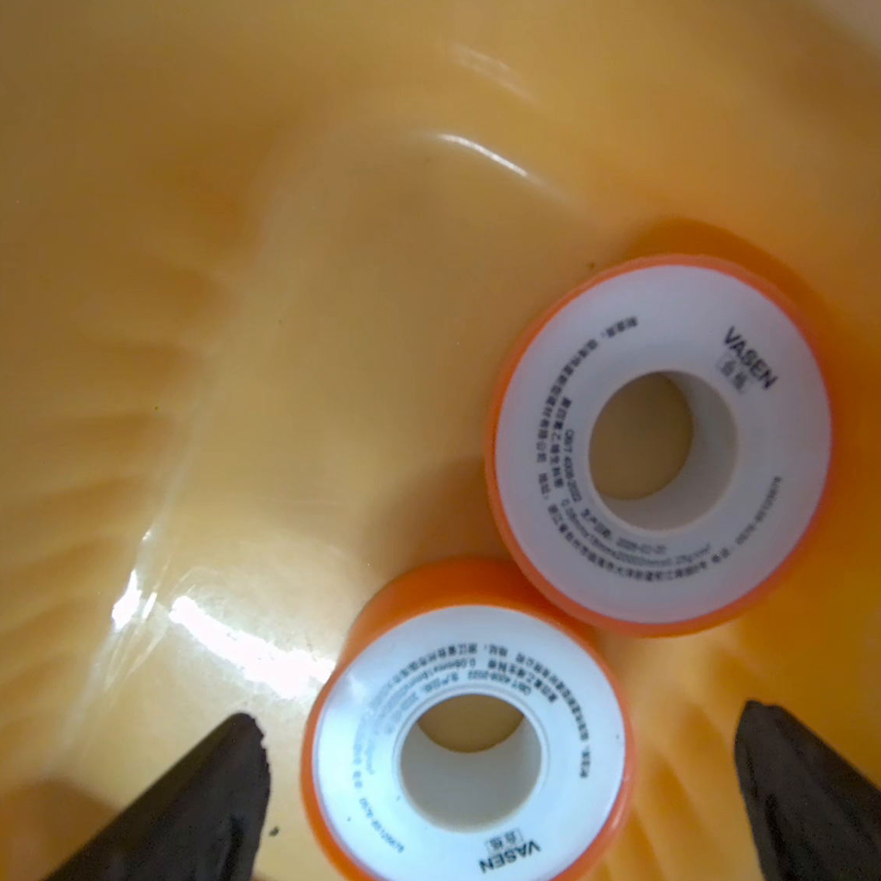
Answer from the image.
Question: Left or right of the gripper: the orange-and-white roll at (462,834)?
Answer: Left.

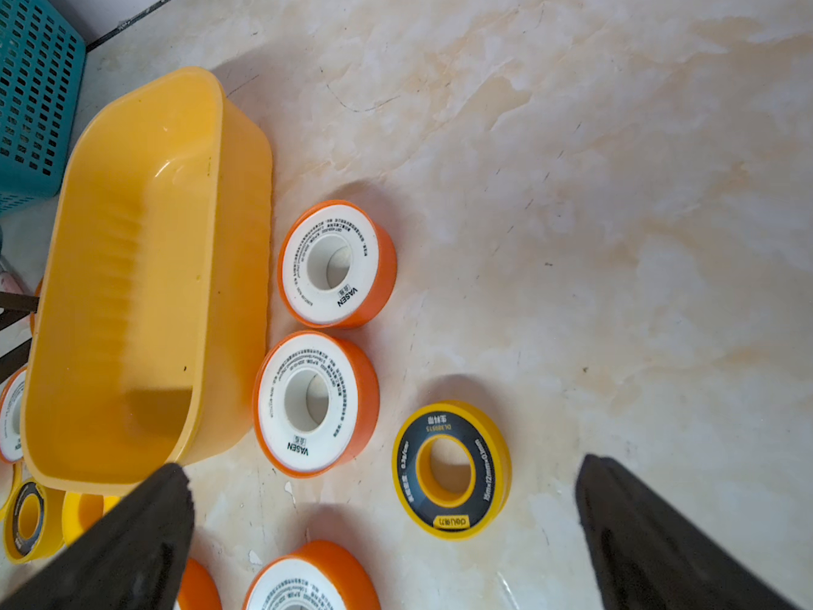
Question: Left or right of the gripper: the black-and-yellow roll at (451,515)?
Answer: Right.

